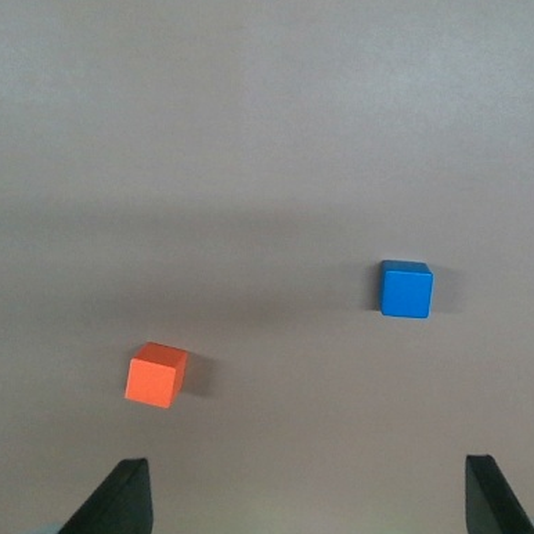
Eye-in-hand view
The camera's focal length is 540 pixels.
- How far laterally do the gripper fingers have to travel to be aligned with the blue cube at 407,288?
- Right: 8.0 cm.
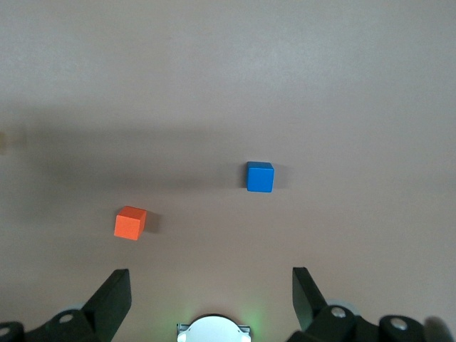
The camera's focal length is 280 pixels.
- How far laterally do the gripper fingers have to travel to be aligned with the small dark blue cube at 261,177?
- Right: 7.5 cm.
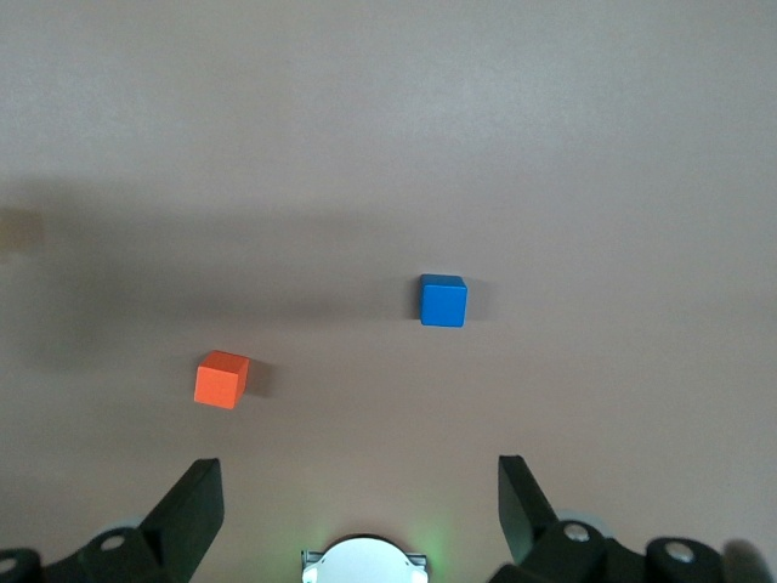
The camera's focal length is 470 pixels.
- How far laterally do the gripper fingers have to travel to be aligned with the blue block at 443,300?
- Right: 7.3 cm.
